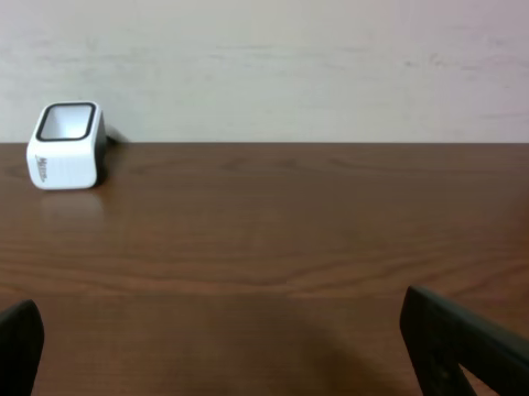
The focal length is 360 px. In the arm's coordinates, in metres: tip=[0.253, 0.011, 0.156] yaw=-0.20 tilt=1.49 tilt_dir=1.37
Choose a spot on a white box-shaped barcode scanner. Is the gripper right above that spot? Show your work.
White box-shaped barcode scanner: at (67, 141)
Going straight down, the gripper lands: below the picture
Offset right in the picture ≈ -0.189 m
Offset up in the picture ≈ 0.367 m
Picture right, in the arm's axes = (cos(yaw), sin(yaw)) = (cos(-0.20), sin(-0.20)) = (0.980, -0.199)
Picture up, in the arm's axes = (-sin(yaw), cos(yaw)) = (0.199, 0.980)
Move = offset right * picture right + offset up * picture up = -0.189 * (0.980, -0.199) + 0.367 * (0.199, 0.980) = (-0.112, 0.397) m
Goal = tip + move = (0.253, 0.011) + (-0.112, 0.397) = (0.141, 0.408) m
Distance to move = sqrt((-0.112)^2 + 0.397^2) = 0.412 m
Lined up (within 0.02 m)? 0.412 >= 0.02, so no
